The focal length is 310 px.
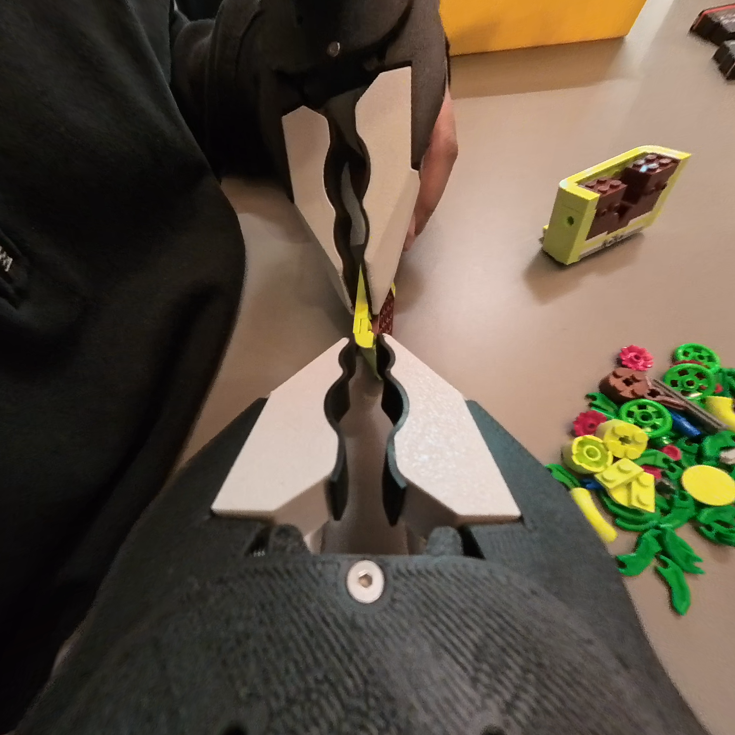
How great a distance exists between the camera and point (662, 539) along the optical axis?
0.129 metres

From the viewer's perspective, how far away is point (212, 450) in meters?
0.077

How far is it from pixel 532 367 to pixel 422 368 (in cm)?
9.6

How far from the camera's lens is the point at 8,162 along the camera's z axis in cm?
11.5

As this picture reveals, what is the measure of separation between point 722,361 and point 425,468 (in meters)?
0.193

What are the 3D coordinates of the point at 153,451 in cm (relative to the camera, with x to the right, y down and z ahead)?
(-11.1, 4.4, 16.2)

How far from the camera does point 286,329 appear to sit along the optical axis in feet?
0.663

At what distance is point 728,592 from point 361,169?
0.836 ft

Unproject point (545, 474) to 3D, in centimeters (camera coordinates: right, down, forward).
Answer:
(4.1, 2.5, 7.2)

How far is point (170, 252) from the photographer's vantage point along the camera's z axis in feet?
0.596

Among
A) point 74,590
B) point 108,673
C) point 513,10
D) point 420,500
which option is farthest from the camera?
point 513,10

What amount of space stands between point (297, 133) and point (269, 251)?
0.322ft

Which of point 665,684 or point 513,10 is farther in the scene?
point 513,10

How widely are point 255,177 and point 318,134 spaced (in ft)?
0.539

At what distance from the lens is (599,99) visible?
10.64 inches

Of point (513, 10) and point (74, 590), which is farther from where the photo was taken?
point (513, 10)

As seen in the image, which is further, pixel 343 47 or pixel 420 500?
pixel 343 47

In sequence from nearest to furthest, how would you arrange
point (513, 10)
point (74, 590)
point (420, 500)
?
point (420, 500) → point (74, 590) → point (513, 10)

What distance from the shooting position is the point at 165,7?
0.223 metres

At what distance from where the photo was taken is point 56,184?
12.9cm

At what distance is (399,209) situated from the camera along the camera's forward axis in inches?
5.52

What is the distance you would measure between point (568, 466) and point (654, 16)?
485 millimetres

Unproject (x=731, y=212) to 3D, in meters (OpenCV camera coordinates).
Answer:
(0.235, -0.100, 0.202)
